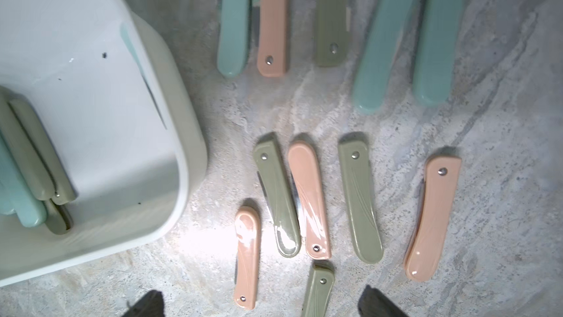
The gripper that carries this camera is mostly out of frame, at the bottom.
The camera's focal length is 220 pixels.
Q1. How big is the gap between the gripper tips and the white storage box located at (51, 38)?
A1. 248 mm

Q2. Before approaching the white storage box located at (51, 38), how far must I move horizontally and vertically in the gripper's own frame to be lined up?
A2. 173 mm to the left; 100 mm up

